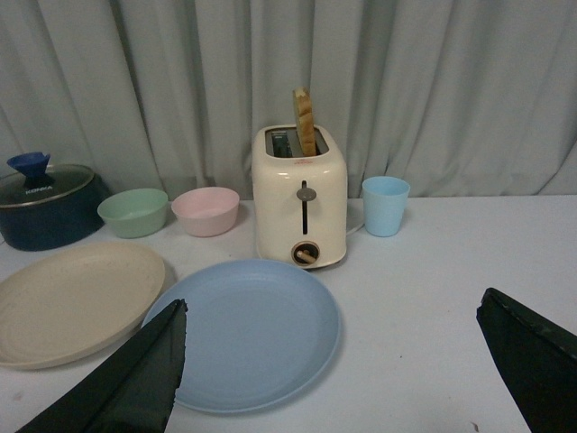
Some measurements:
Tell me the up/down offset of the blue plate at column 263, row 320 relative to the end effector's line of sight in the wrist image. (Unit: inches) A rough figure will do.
You need 10 in down.
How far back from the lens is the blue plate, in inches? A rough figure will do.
It's roughly 17 in from the lens.
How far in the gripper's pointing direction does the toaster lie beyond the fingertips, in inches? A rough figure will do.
The toaster: 13 in.
